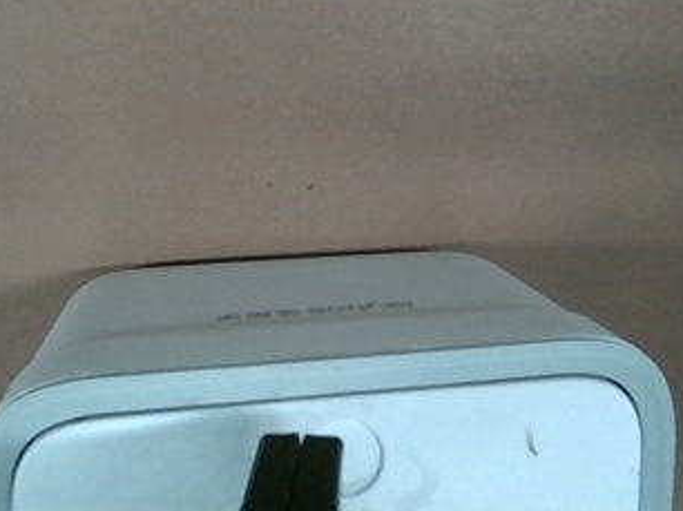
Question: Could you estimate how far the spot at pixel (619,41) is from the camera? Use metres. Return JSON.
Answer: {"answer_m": 0.289}

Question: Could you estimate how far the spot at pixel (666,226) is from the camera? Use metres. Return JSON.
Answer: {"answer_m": 0.307}

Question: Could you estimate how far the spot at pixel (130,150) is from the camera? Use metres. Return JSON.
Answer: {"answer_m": 0.274}

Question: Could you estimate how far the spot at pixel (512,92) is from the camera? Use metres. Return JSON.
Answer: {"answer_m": 0.288}

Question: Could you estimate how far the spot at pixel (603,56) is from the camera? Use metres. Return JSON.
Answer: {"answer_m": 0.290}

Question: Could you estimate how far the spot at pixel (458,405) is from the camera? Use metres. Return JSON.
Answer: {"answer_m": 0.178}

